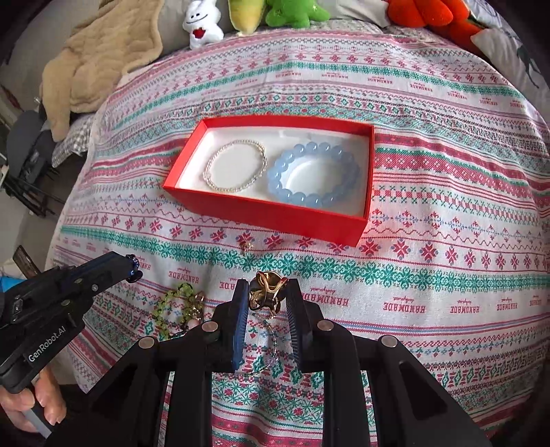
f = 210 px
Operator: What depth would a depth sensor at the camera report for the surface at 287,185?
Robot: roughly 19.2 centimeters
Operator: Of the surface at 125,108 and the surface at 173,353, which has the smaller depth?
Robot: the surface at 173,353
Operator: Estimate how far the surface at 125,108 lies from the surface at 173,353 in the physical scene.
Robot: roughly 69.6 centimeters
Operator: Find the distance between the surface at 371,298 and the camera.
Robot: roughly 17.1 centimeters
Operator: Pick the farther one: the surface at 141,231 or the surface at 190,314.
Robot: the surface at 141,231
Operator: How far from the surface at 371,298 is the surface at 358,106?
Robot: roughly 26.4 centimeters
Operator: Estimate the distance from the camera to the surface at 358,106.
Robot: roughly 25.3 centimeters
